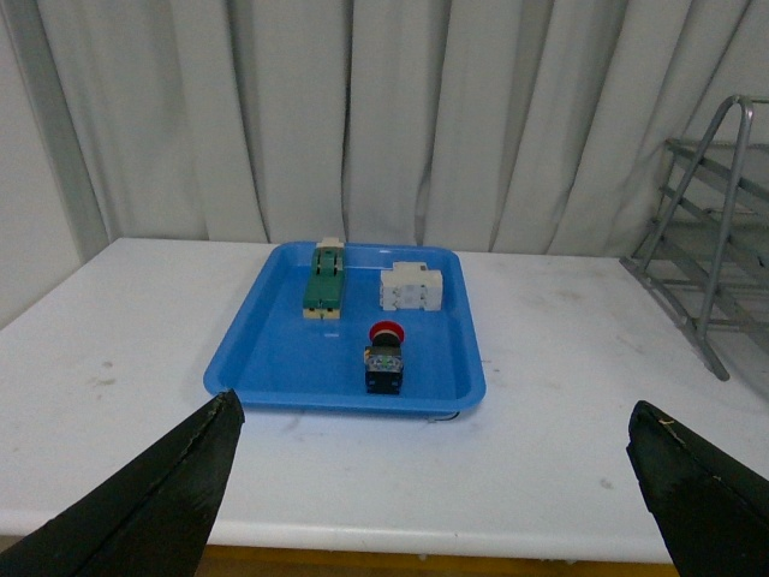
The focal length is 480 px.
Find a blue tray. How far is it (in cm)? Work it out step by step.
Pixel: (284, 360)
Edges: (233, 321), (473, 333)
Span in pixels = √((473 - 233)² + (333 - 321)²) = 240 px
Physical span ≈ 25.9 cm
Distance = focal length × physical span / span in pixels = 480 × 25.9 / 240 = 51.8 cm
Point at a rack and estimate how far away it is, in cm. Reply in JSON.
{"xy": [722, 227], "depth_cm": 52.1}
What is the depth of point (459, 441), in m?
0.43
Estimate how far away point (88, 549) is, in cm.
6.0
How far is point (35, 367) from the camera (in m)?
0.49
